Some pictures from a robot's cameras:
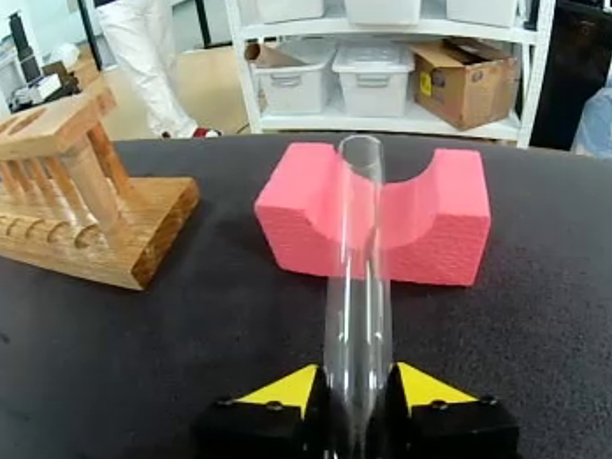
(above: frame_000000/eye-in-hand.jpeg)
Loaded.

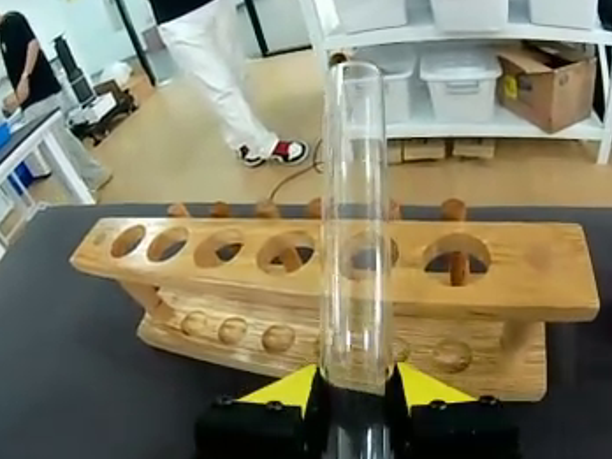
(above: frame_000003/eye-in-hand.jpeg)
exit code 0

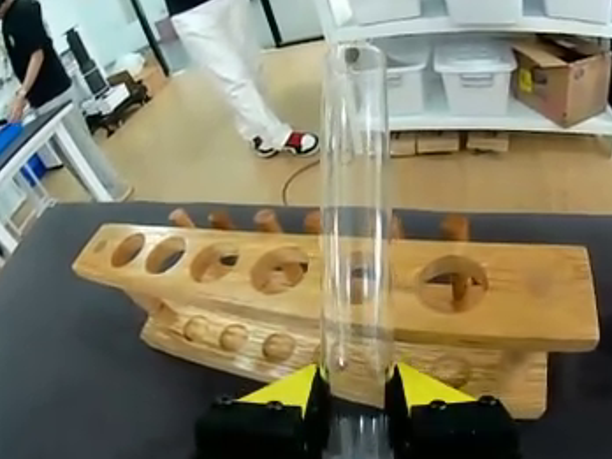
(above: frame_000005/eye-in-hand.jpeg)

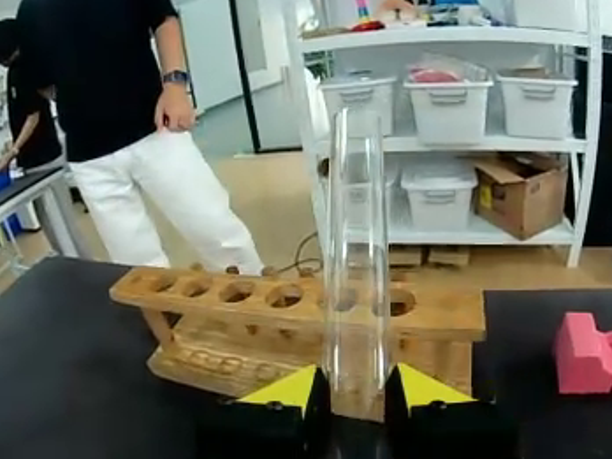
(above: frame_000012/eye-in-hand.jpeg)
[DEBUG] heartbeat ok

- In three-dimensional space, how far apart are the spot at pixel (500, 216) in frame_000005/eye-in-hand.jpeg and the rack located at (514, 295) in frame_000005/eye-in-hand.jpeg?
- 0.14 m
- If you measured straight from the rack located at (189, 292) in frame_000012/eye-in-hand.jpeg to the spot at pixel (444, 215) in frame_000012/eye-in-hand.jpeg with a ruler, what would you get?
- 1.38 m
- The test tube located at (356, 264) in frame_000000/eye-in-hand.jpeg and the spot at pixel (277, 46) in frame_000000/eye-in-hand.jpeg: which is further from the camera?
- the spot at pixel (277, 46) in frame_000000/eye-in-hand.jpeg
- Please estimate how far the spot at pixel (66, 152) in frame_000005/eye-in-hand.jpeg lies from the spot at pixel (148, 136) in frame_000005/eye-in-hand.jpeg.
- 1.35 m
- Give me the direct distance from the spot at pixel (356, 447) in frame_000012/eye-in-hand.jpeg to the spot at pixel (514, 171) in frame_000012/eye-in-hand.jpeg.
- 1.44 m
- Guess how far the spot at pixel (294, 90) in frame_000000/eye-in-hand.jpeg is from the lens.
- 1.44 m
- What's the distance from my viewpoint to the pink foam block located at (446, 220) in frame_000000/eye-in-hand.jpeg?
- 0.12 m
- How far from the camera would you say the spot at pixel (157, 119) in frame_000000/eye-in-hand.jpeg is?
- 1.68 m
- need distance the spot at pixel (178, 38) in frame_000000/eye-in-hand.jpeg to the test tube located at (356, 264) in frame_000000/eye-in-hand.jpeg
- 4.00 m
